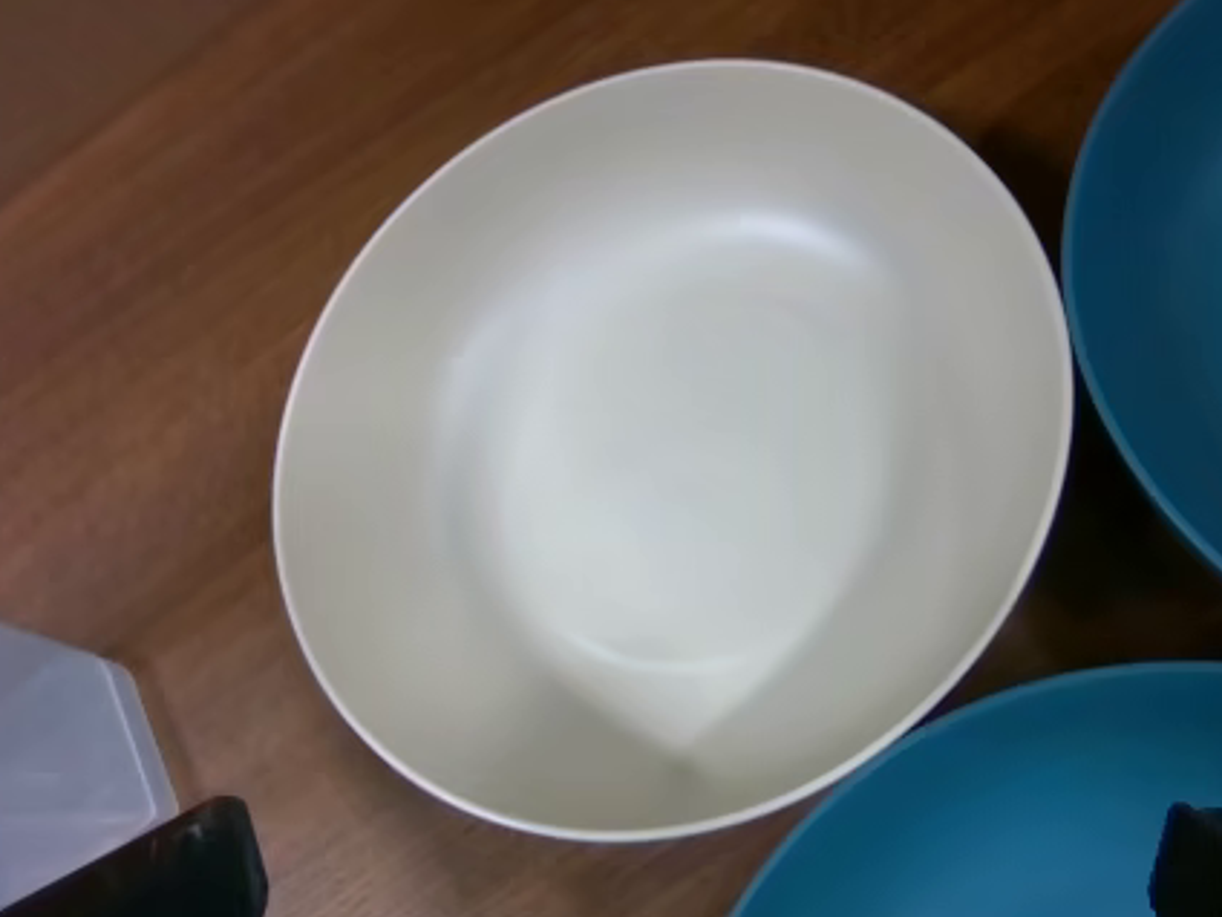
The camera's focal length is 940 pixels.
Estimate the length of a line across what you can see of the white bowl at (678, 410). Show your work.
True size ≈ 19.9 cm
Edges: (329, 695), (1014, 206)
Size in the image = √((1014 − 329)² + (695 − 206)²) = 842 px
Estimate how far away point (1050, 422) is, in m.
0.20
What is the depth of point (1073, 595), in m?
0.23
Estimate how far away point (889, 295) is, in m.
0.27
